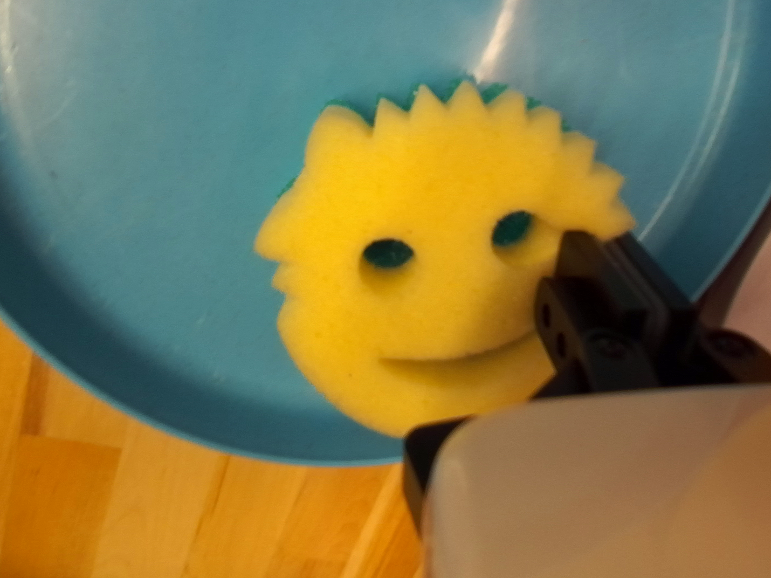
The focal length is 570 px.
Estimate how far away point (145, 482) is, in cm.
22.3
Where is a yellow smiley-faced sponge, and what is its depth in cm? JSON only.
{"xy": [434, 201], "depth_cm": 14.4}
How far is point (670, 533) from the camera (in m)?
0.06
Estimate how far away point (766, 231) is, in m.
0.19
